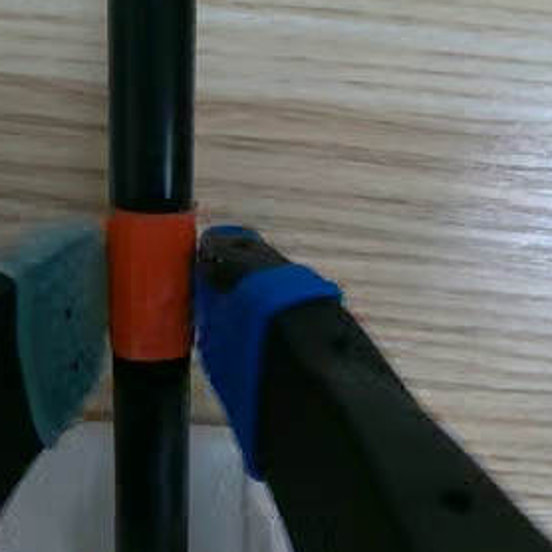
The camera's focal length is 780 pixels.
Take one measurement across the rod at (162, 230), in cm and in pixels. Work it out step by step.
Physical span ≈ 1.3 cm
Edge pixels: (108, 230), (195, 230)
Apparent span = 195 − 108 = 87 px
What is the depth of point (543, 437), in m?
0.166
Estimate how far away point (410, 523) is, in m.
0.061
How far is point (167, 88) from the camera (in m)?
0.108
